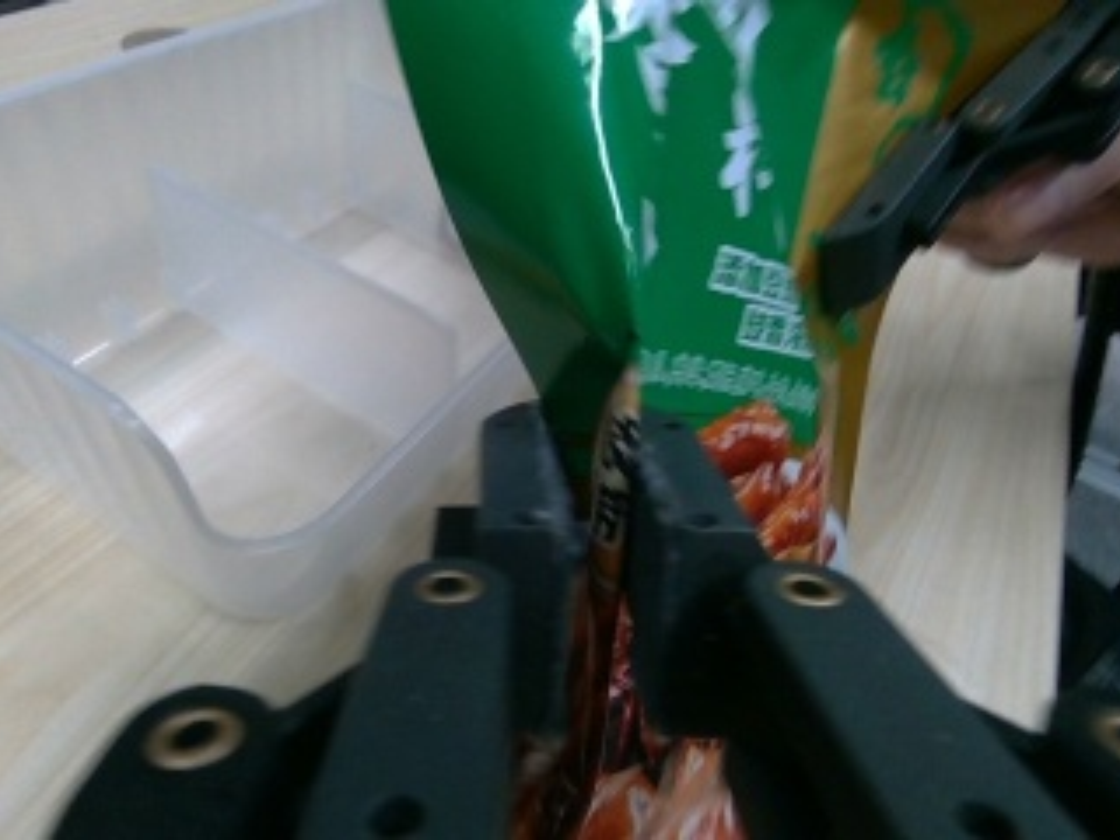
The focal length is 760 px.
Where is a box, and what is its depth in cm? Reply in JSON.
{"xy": [152, 236], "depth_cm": 26.5}
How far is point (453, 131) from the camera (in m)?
0.098
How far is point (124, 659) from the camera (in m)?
0.200
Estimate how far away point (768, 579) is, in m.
0.071
